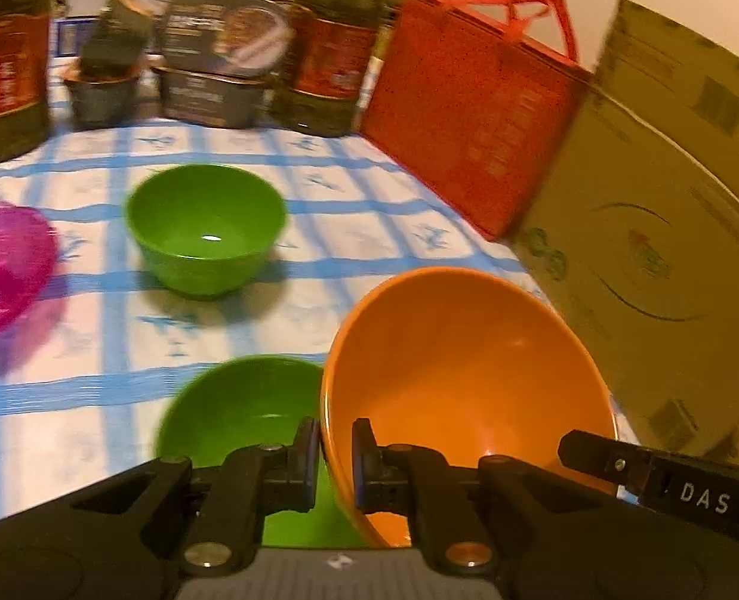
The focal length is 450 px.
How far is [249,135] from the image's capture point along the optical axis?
639 mm

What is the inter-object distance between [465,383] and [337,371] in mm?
89

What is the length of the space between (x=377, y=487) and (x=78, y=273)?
39.3 centimetres

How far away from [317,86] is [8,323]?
1.857 feet

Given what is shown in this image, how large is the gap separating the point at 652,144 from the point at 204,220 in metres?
0.492

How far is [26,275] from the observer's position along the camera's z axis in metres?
0.315

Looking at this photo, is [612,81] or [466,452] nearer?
[466,452]

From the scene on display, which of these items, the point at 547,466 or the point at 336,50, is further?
the point at 336,50

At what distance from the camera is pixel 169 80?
22.52 inches

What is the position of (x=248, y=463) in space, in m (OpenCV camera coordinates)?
(-0.027, 0.037, 0.093)

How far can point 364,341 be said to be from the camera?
191 millimetres

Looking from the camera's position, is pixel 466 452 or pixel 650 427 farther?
pixel 650 427

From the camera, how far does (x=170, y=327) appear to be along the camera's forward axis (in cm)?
35.8

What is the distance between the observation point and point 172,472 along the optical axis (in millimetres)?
85

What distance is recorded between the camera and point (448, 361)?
225mm

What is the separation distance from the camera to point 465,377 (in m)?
0.227

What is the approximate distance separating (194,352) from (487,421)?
0.244 m

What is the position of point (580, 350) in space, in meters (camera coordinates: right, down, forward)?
(0.106, 0.024, 0.204)

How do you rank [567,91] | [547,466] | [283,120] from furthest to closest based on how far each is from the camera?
[283,120] → [567,91] → [547,466]

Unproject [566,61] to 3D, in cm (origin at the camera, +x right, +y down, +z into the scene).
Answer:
(25.2, -30.0, 46.3)

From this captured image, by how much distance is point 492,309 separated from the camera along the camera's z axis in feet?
0.707

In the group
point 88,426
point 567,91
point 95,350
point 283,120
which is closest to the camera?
point 88,426

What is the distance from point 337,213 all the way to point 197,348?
0.892 feet
